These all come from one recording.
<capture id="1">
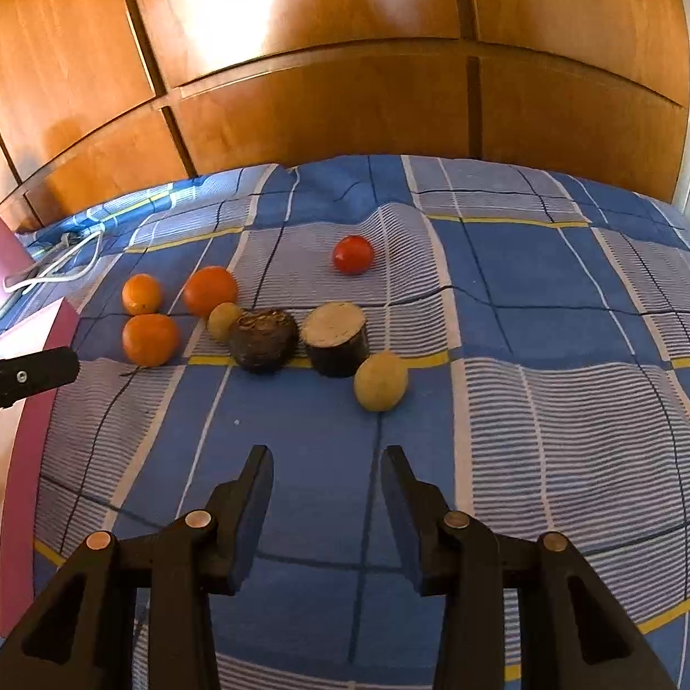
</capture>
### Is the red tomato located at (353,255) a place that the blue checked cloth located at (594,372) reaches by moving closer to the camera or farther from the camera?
Farther

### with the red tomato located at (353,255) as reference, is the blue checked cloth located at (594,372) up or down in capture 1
Down

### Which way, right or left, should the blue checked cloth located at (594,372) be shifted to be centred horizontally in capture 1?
Left

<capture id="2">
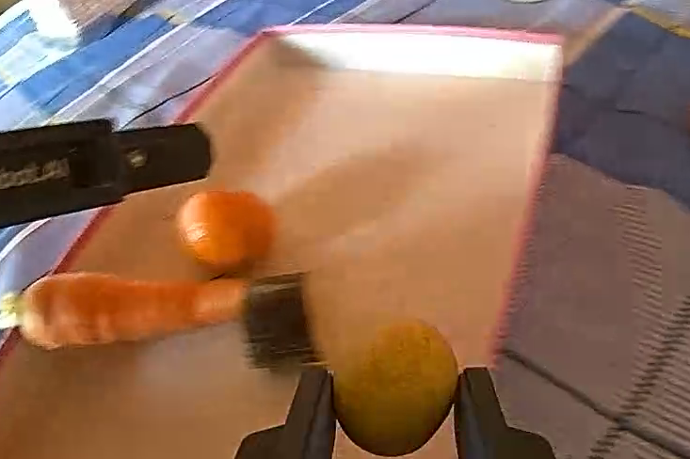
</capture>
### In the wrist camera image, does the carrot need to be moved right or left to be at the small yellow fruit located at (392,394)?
Right

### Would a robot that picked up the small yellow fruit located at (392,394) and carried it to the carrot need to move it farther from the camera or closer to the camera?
Farther

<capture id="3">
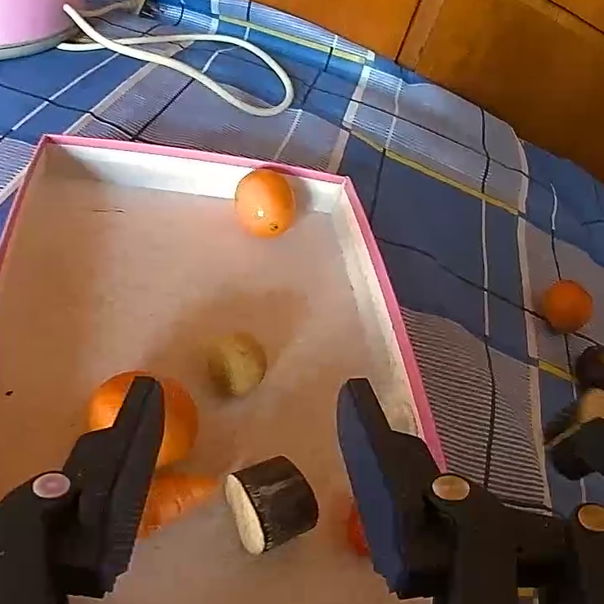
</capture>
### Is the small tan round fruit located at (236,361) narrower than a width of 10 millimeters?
No

